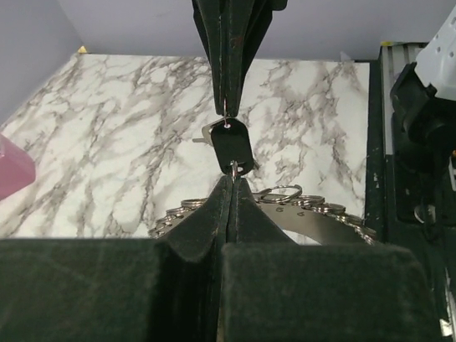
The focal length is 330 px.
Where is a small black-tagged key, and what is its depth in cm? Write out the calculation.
Location: (230, 137)
Edge pixels: (216, 152), (249, 141)
Size in pixels = √((249 - 216)² + (152 - 141)²) = 35 px
Physical size ≈ 2.1 cm
Depth = focal length · physical size / size in pixels = 330 · 2.1 / 35 = 19.8 cm
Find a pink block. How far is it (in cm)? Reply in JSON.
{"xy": [7, 169], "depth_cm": 51.3}
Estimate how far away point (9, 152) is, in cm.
52.8
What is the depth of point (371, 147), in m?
0.505
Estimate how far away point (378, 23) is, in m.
0.645
